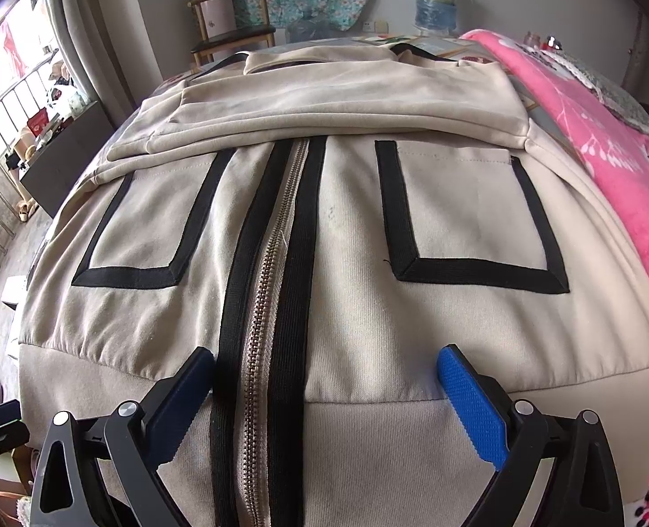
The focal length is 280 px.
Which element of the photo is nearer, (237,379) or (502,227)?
(237,379)

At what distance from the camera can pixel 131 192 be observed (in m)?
0.191

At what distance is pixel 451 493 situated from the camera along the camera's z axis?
0.234 feet

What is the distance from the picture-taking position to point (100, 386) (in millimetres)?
101

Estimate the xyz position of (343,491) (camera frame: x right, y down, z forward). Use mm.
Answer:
(7, 86, 77)

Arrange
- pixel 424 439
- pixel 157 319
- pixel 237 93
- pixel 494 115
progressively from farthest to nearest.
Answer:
1. pixel 237 93
2. pixel 494 115
3. pixel 157 319
4. pixel 424 439

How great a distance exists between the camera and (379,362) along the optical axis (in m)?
0.104

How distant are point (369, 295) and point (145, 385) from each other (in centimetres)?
11.7

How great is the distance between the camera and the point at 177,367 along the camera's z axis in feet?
0.355

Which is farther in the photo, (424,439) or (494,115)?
(494,115)

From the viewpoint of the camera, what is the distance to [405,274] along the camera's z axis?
0.126 meters

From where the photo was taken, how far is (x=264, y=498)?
7.6cm

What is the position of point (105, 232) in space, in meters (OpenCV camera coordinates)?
(-0.174, -0.027, 0.167)

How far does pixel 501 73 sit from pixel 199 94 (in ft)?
1.202

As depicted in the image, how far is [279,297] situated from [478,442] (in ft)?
0.330

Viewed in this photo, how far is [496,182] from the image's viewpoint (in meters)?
0.159

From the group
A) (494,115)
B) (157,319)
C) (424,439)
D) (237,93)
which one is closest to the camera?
(424,439)

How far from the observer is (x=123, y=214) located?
175 mm

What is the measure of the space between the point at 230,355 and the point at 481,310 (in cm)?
11.6

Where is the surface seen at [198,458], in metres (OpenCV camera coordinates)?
(-0.054, 0.081, 0.085)

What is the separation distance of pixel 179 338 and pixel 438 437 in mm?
124

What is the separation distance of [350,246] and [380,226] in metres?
0.022

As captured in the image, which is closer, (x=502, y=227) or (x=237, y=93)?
(x=502, y=227)
